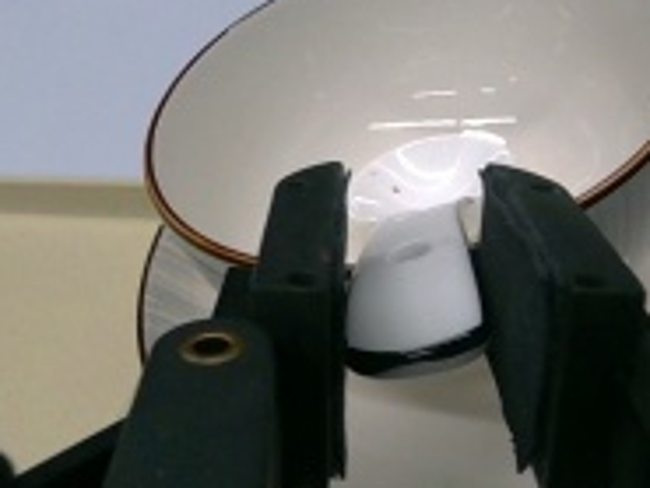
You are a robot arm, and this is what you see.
So which is further, the point at (307, 222) or the point at (289, 138)?
Answer: The point at (289, 138).
So which is further, the point at (43, 279) or the white bowl @ (430, 78)?
Answer: The point at (43, 279).
So which is further, the point at (546, 156) or the point at (490, 222)?
Answer: The point at (546, 156).
Depth to the point at (268, 293), please. Round it.
Answer: 8 centimetres.
How far does the camera sit from the point at (479, 321)? Round it.
Answer: 9 centimetres.
Distance, the point at (43, 279) to the white bowl @ (430, 78)? Round it.
Answer: 15 centimetres.
